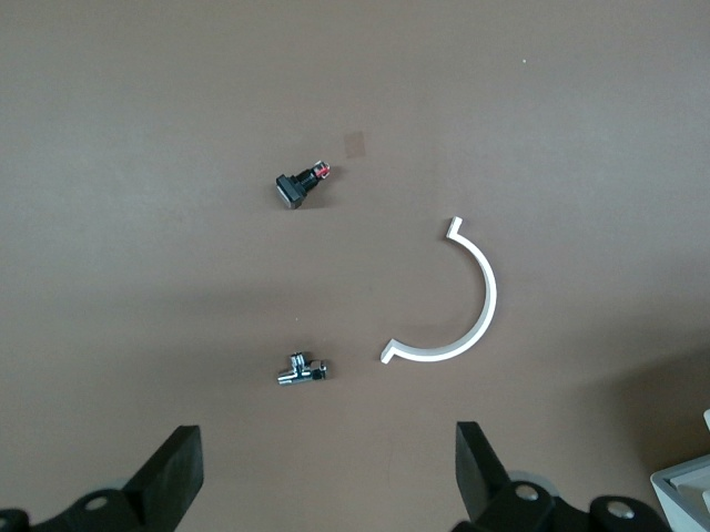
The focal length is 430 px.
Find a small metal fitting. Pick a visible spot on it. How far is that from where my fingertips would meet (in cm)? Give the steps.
Where the fingertips would meet: pixel (331, 433), depth ≈ 16.4 cm
Small metal fitting: pixel (314, 370), depth ≈ 53.1 cm
Ahead = object depth - fingertip depth = 53.1 - 16.4 = 36.7 cm
Right of the fingertips ≈ -4.4 cm
Down from the fingertips ≈ 6.1 cm
Straight-line distance = sqrt(ahead^2 + right^2 + down^2) = sqrt(36.7^2 + (-4.4)^2 + 6.1^2) = 37.5 cm
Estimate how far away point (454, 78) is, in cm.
49.5
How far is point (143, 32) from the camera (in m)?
0.510
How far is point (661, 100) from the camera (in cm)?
48.3
